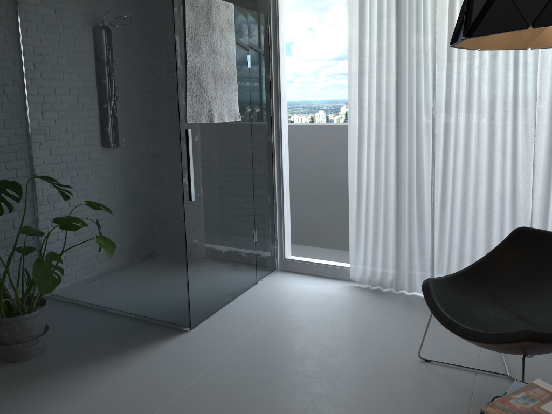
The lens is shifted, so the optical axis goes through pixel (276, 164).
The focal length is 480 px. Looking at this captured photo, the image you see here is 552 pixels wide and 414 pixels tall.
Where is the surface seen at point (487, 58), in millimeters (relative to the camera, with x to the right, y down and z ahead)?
(1371, -687, 3085)

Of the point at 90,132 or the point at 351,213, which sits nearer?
the point at 90,132

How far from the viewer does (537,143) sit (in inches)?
117

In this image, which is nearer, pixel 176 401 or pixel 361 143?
pixel 176 401

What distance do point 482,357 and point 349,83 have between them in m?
1.96

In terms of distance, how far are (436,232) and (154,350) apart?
2018 millimetres

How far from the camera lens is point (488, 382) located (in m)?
2.38

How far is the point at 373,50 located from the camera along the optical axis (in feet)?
11.2

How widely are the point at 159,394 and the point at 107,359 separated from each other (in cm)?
51

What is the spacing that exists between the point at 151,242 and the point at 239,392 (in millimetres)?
1138

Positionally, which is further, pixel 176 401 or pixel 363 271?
pixel 363 271

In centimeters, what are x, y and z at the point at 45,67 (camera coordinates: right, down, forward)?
(-161, -68, 332)

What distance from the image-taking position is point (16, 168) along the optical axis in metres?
3.43

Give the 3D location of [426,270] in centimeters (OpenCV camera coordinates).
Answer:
(108, 76, 341)

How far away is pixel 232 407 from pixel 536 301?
1621 mm

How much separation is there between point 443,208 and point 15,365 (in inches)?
110

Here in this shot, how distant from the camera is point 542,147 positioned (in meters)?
2.99

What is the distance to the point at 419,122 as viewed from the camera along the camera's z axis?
328 centimetres

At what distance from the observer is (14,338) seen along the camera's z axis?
8.76ft

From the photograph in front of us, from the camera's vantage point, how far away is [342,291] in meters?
3.56

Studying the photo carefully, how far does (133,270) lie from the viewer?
3174 mm

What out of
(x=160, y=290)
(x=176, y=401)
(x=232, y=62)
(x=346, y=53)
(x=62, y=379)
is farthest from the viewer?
(x=346, y=53)

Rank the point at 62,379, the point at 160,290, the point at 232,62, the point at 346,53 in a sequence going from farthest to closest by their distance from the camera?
the point at 346,53
the point at 232,62
the point at 160,290
the point at 62,379
